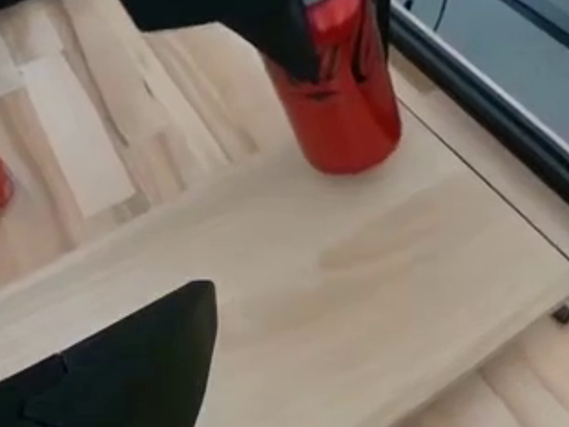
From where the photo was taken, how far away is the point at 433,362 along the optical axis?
1.005 feet

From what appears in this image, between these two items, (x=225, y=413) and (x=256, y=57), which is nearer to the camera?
(x=225, y=413)

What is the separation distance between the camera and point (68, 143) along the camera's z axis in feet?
1.647

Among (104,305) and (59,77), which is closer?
(104,305)

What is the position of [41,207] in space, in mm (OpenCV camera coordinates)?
(-181, -5, 466)

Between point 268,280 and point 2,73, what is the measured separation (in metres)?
0.369

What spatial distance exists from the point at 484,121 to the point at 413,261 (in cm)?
16.3

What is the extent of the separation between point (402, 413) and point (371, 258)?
3.61 inches

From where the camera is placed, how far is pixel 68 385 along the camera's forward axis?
2.76 inches

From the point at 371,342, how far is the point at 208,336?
22.6 centimetres

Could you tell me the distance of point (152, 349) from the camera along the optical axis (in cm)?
8.2

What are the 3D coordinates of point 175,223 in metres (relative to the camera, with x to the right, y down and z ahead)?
(-0.067, 0.006, 0.383)

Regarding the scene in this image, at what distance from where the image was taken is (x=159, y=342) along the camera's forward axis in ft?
0.279

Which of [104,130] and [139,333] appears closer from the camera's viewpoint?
[139,333]

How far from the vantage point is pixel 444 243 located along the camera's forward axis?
1.135 ft

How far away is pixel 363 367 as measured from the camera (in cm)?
31.1

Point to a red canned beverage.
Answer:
(351,97)

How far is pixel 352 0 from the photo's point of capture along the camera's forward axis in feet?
0.948
